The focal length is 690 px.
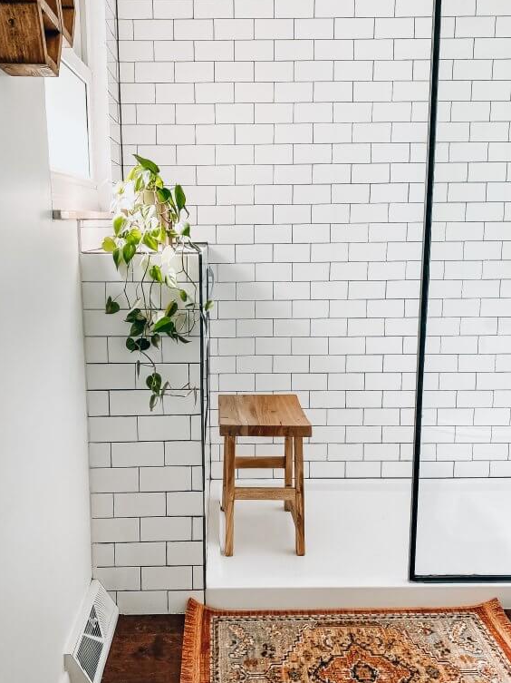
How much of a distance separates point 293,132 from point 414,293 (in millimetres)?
955

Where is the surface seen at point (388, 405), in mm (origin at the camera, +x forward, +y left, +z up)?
(3452, -657, -319)

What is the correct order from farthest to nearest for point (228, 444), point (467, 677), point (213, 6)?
1. point (213, 6)
2. point (228, 444)
3. point (467, 677)

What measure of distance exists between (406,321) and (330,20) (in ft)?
4.68

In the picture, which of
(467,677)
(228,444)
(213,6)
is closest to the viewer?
(467,677)

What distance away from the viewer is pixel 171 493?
2419 mm

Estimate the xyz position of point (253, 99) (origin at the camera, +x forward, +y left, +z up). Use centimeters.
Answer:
(320, 1, 111)

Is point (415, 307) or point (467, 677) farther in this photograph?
point (415, 307)

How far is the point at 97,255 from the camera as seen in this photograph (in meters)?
2.27

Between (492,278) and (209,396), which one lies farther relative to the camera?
(209,396)

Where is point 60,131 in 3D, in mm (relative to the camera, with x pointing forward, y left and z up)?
(2366, 672, 723)

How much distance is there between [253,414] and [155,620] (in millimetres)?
834

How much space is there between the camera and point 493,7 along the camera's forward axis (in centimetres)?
221

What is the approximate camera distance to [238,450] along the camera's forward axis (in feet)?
11.4

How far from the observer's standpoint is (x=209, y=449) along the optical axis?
129 inches

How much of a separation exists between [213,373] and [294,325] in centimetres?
46

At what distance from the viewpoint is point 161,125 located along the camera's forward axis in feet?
10.5

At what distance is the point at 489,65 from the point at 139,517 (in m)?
1.90

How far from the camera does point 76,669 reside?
1.98 meters

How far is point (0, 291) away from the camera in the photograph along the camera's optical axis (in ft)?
4.68

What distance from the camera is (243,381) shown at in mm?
3400

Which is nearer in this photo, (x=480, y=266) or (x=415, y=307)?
(x=480, y=266)

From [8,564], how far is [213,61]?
8.11 ft
